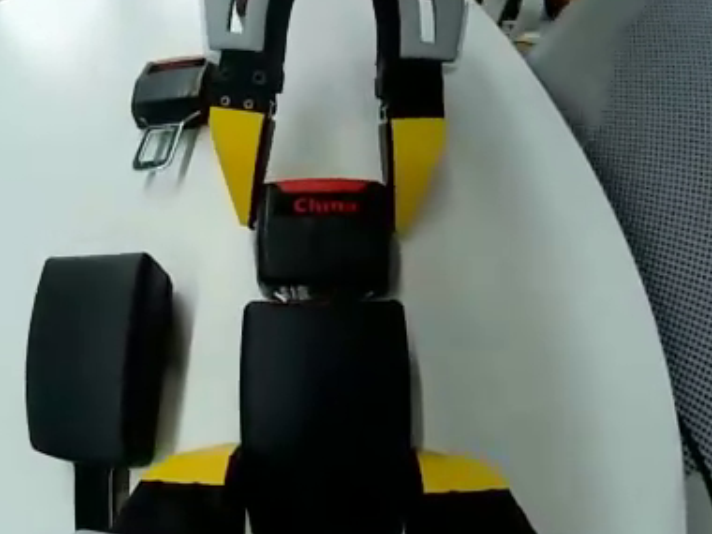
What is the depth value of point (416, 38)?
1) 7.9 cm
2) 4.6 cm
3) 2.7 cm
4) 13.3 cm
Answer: 4
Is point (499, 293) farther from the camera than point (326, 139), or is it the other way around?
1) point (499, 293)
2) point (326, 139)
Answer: 2
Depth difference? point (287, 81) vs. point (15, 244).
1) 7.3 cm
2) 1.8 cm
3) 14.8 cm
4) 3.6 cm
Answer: 1
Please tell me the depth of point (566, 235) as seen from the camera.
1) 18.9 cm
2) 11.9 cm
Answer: 1
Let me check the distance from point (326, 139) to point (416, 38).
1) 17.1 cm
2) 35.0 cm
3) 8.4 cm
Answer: 3
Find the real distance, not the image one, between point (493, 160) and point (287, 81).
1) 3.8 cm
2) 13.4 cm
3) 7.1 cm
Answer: 2
